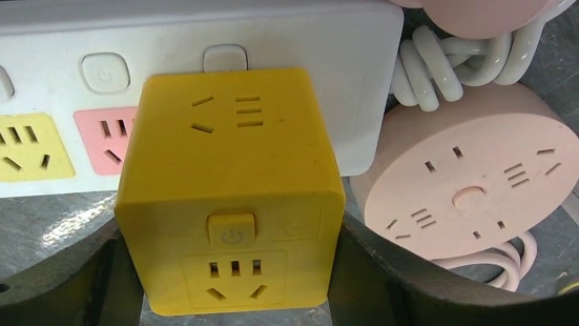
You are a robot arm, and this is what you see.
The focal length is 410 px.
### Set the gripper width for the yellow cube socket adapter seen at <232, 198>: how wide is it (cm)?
5.6 centimetres

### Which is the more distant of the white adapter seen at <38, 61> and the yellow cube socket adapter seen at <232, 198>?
The white adapter

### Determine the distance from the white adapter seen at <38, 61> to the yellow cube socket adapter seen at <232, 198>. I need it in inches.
3.4 inches

